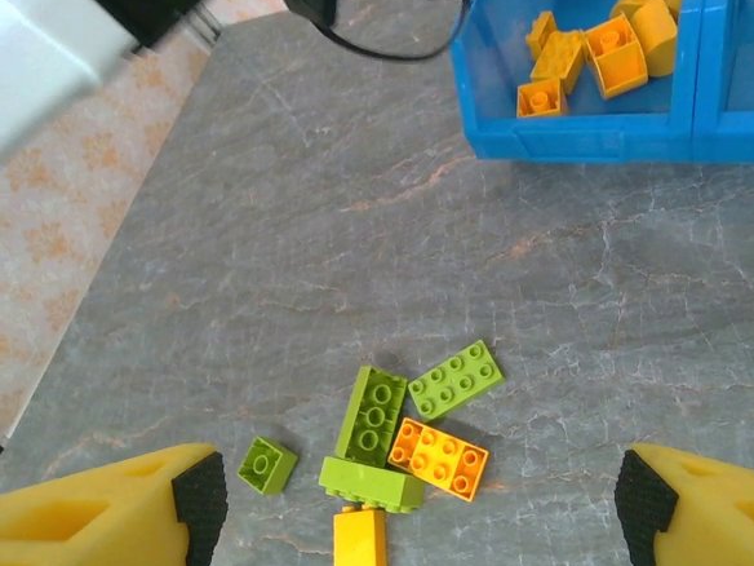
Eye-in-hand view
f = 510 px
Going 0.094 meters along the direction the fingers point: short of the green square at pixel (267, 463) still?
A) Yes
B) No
A
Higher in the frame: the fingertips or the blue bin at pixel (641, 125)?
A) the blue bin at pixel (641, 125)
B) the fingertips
A
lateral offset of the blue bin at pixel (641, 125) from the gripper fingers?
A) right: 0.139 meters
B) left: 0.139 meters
A
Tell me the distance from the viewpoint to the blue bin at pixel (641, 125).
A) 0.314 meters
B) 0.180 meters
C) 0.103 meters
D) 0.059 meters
A
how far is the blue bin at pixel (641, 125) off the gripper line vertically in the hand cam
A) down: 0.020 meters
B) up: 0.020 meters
B
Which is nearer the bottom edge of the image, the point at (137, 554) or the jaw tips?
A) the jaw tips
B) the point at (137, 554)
B
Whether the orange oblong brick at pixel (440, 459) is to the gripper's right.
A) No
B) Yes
B
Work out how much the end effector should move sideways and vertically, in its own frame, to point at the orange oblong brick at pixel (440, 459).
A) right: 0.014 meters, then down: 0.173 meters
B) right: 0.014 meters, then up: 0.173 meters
A
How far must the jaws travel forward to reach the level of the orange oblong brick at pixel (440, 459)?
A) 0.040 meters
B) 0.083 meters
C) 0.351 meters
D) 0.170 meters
D
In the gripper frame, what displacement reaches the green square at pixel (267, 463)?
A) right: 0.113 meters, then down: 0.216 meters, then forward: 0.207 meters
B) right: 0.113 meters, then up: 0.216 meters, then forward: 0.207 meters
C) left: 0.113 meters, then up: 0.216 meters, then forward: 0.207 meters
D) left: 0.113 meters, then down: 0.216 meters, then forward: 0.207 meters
D
